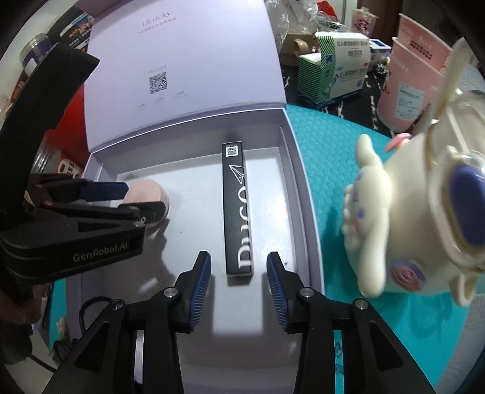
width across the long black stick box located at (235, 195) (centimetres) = 1.9
